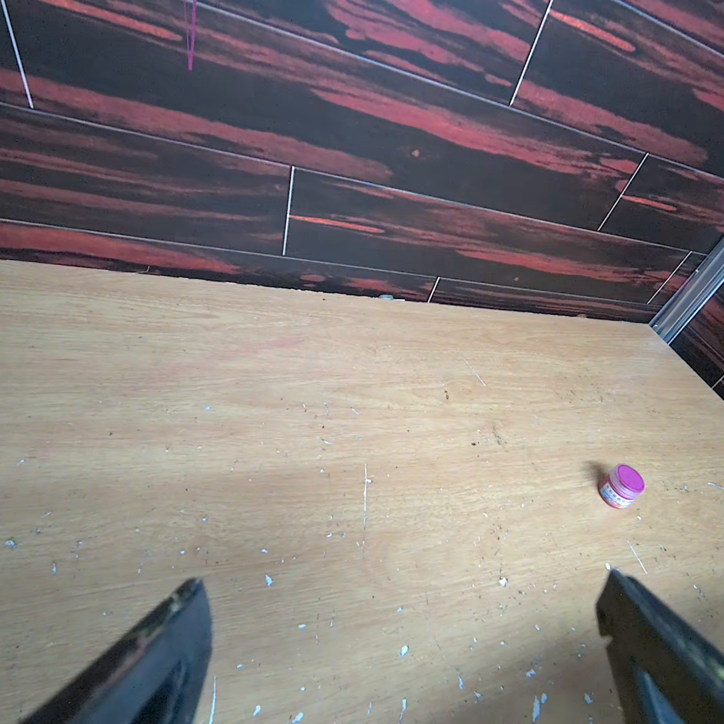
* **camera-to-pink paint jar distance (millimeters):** 419
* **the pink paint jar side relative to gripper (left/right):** right
